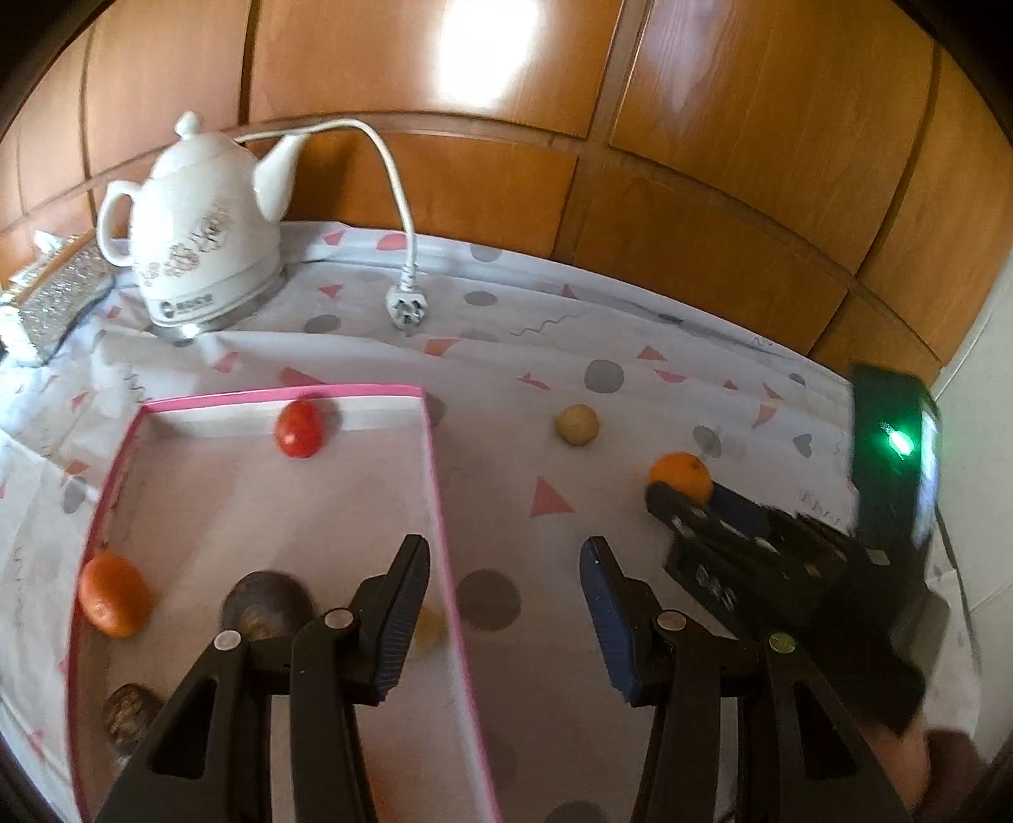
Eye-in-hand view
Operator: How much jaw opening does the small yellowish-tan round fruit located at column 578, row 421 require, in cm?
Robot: 3 centimetres
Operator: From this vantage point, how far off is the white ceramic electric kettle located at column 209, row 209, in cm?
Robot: 19 centimetres
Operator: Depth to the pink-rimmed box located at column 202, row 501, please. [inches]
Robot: 6 inches
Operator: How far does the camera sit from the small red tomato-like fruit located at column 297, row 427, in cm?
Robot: 18 centimetres
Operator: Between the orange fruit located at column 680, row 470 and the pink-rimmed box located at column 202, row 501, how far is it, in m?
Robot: 0.26 metres
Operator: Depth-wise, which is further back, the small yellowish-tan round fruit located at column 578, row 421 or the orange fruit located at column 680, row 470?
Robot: the small yellowish-tan round fruit
